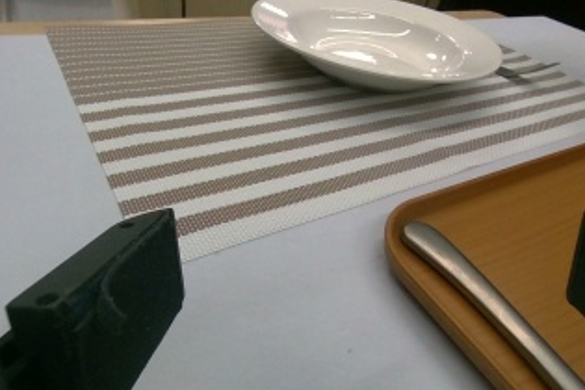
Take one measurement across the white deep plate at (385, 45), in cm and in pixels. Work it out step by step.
Actual size ≈ 19.2 cm
Edges: (254, 18), (496, 66)
Size in the image = √((496 - 254)² + (66 - 18)²) = 247 px
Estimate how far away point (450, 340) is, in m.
0.160
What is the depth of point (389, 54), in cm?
37.6
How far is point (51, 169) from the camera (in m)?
0.199
